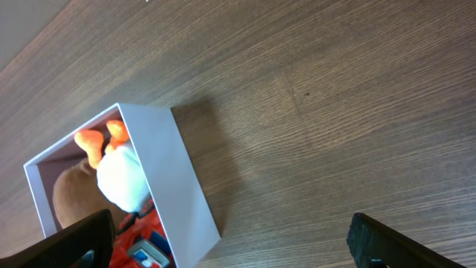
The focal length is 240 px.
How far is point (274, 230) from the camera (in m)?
0.292
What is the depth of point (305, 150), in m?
0.276
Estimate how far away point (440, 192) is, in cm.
23.1
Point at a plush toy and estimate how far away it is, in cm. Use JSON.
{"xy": [121, 177], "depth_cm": 28.3}
